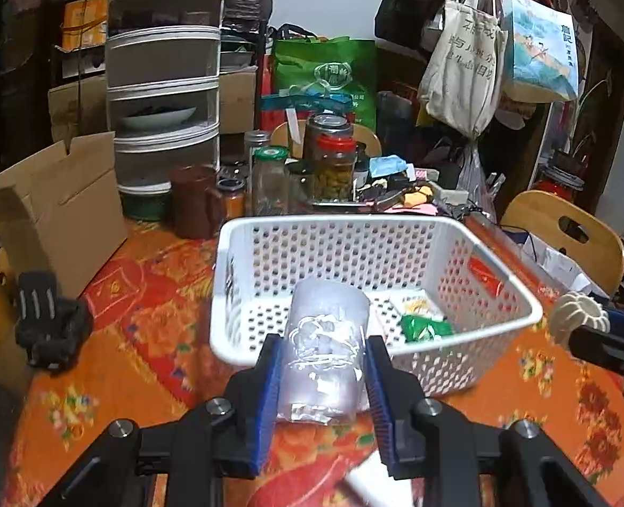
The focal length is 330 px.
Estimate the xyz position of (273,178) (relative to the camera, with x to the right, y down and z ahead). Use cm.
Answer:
(-6.7, -12.9, 55.7)

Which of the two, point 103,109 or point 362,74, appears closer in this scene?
point 103,109

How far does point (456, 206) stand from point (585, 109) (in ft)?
6.872

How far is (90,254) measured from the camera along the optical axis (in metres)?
0.428

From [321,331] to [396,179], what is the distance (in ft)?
2.191

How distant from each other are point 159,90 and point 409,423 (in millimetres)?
592

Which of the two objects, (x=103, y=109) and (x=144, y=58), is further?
(x=103, y=109)

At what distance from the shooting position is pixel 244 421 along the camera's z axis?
0.246ft

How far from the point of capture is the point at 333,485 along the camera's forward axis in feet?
0.784

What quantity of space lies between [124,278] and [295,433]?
0.351 m

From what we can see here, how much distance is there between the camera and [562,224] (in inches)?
28.42

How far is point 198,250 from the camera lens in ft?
1.747

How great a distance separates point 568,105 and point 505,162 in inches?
57.76

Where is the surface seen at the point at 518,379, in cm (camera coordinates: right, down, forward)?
(26.3, 16.2, 33.8)

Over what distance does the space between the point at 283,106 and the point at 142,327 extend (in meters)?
0.905

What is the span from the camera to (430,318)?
0.410 meters

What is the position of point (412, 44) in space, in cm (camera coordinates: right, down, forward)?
(33.5, -71.5, 91.9)

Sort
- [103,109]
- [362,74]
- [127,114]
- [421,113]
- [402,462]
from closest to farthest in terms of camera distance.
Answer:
1. [402,462]
2. [127,114]
3. [103,109]
4. [362,74]
5. [421,113]

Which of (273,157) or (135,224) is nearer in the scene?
(273,157)

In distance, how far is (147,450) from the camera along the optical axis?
6.3 cm

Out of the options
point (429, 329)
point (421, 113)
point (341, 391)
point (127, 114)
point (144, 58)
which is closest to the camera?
point (341, 391)

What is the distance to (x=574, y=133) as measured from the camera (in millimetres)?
1689

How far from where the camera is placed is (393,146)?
1227 mm
